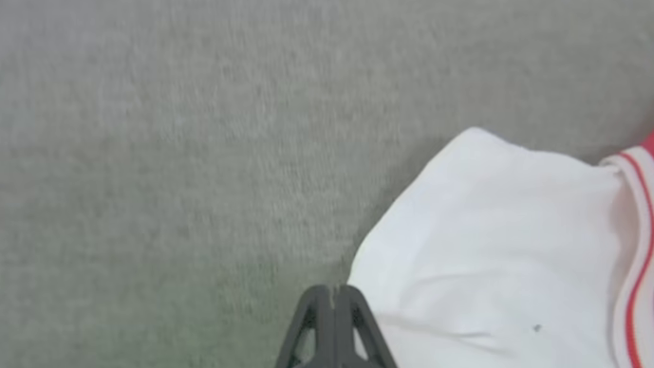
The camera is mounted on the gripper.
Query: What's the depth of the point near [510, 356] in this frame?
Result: about 5.2 inches
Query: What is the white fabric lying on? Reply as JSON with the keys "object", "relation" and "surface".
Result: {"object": "white fabric", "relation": "on", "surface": "grey surface"}
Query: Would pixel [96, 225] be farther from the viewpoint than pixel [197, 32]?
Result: no
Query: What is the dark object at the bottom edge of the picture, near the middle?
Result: Your gripper's fingertips
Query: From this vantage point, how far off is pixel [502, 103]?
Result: about 7.0 inches
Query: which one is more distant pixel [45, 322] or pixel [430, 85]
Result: pixel [430, 85]
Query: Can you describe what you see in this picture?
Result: A white piece of fabric, with a red-and-white striped band near it at the right edge, lies on a plain grey surface, with the tips of your dark gripper at the bottom.
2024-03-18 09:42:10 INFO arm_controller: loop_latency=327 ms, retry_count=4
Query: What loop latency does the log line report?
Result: The log line reports a loop latency of 327 ms.
